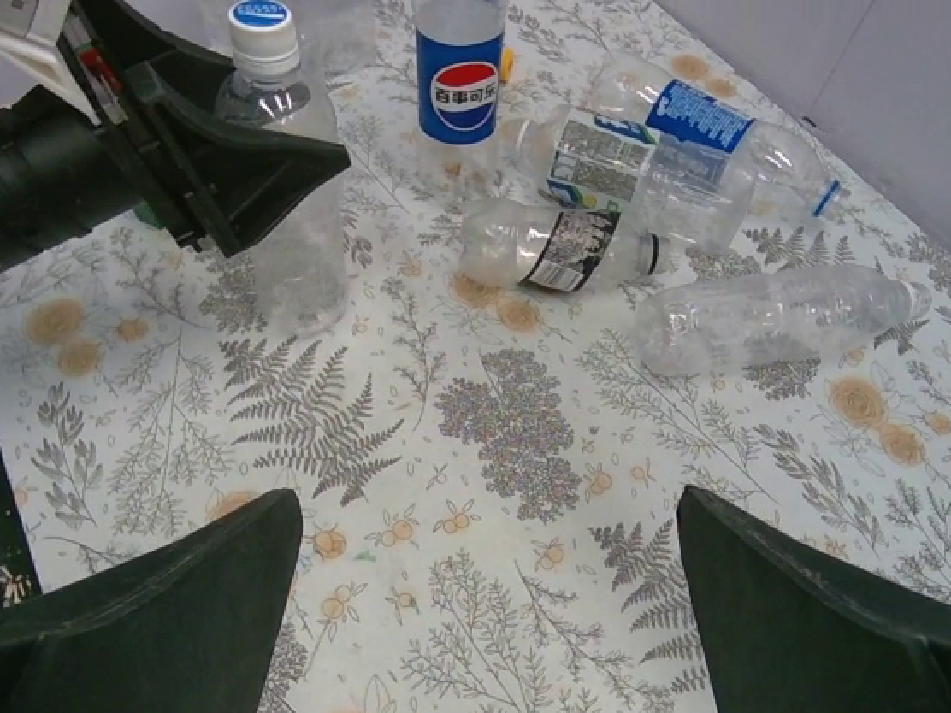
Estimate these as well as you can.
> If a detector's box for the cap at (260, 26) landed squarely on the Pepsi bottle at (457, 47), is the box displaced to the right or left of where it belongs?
right
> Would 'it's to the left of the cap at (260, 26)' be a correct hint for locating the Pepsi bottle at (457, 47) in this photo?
no
